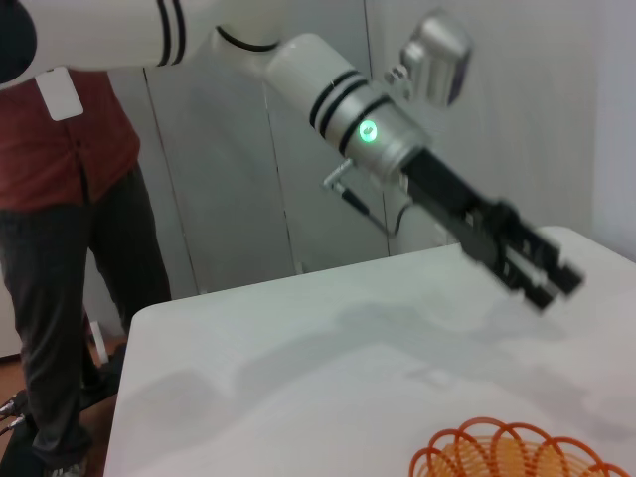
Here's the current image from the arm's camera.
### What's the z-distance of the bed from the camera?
I'd need a view that shows the bed, and this one doesn't.

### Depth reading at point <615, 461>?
45.2 cm

